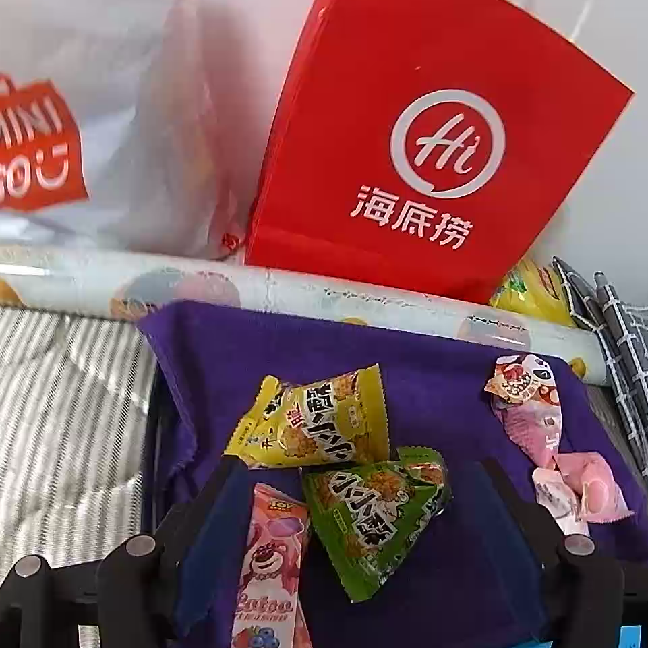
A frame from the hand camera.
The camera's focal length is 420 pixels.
Sorting the yellow packet at column 313, row 421 and the patterned roll at column 98, row 283 by pixel x in ascending order, which comes first, the patterned roll at column 98, row 283 or the yellow packet at column 313, row 421?
Answer: The patterned roll.
Scanning the picture left to right like English text, which would you reach first, the green triangular packet at column 377, row 516 or the patterned roll at column 98, row 283?
Answer: The patterned roll.
If only the left half of the picture were kept, would the part of the purple cloth at column 435, row 590 be cropped out?
Answer: Yes.
To check whether a tray fits between them, you run a ruler from the green triangular packet at column 377, row 516 toward the pink bear packet at column 270, row 603. Which way in the picture does it point, left or right?
Answer: Left.
If the camera were level and pointing due south, would the white plastic bag at column 50, row 111 be toward the east or west?
Answer: East.
